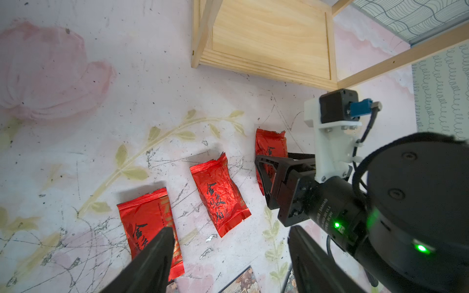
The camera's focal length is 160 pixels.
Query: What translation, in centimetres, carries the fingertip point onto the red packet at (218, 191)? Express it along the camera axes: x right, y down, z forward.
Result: -1.7, 1.1, 12.4
